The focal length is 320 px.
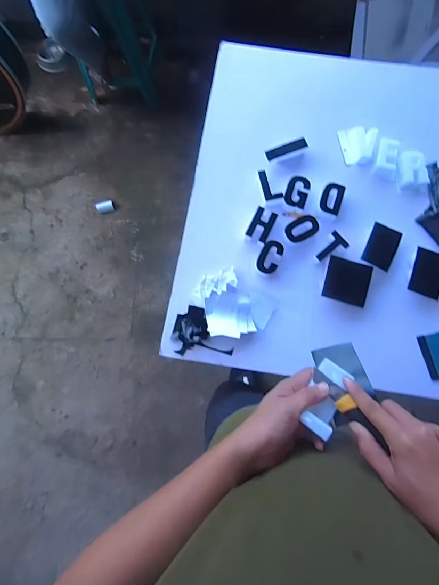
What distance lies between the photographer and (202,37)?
1.483 meters

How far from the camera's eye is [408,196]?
0.777 meters

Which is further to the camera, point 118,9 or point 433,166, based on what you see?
point 118,9

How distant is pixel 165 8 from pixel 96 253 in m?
1.216

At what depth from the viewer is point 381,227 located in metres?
0.735

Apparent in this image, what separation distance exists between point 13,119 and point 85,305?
99.2 centimetres

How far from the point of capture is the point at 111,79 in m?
1.575

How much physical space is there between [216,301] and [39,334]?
3.641ft

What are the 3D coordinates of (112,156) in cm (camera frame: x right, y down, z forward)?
(-54.9, -70.8, 157.4)

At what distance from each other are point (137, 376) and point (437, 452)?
1261mm

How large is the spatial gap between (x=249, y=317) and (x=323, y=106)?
2.283 feet

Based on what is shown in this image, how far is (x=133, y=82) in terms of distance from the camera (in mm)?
1544

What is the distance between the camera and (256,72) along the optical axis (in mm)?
875

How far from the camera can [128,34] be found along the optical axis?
137.4 cm

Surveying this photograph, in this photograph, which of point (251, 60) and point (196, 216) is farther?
point (251, 60)

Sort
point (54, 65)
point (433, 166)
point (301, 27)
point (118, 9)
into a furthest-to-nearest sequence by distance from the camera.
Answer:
point (54, 65) > point (301, 27) > point (118, 9) > point (433, 166)

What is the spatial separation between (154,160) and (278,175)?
3.376ft

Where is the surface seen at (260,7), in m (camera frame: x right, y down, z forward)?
(0.205, -1.444, 1.408)

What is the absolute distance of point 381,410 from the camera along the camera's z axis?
387mm

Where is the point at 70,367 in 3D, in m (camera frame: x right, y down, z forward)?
(-0.645, 0.306, 1.474)

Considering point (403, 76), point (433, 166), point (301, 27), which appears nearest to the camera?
point (433, 166)

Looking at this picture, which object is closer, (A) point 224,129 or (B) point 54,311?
(A) point 224,129

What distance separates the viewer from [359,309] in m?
0.748
